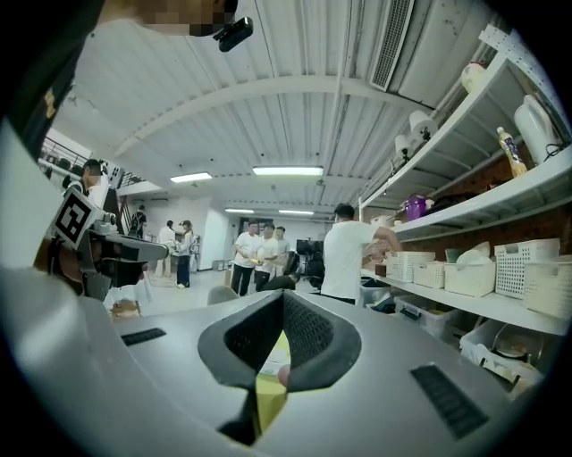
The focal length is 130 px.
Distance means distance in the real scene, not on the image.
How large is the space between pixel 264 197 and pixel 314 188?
1853 mm

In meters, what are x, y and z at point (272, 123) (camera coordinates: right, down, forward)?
(-0.211, -1.469, 1.685)

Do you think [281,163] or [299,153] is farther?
[281,163]

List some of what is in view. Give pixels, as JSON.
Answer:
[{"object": "yellow-green table", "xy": [269, 393]}]

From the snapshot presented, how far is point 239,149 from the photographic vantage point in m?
2.258

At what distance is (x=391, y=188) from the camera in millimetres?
1086

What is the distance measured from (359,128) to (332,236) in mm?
1692

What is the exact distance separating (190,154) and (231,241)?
4.000 meters

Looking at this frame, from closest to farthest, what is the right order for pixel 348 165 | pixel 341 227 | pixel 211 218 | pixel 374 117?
pixel 341 227 < pixel 374 117 < pixel 348 165 < pixel 211 218

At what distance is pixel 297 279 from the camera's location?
2.222 metres

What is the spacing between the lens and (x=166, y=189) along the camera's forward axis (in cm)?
394.5

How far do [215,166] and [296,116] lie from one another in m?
2.192

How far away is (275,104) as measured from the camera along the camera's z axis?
137.0 centimetres

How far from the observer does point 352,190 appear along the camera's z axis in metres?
3.496

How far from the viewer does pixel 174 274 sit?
10.399 ft

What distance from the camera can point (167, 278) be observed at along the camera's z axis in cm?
276.0

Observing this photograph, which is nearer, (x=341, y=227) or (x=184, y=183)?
(x=341, y=227)

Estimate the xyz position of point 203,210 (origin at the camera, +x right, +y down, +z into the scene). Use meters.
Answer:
(-3.096, -0.531, 4.531)
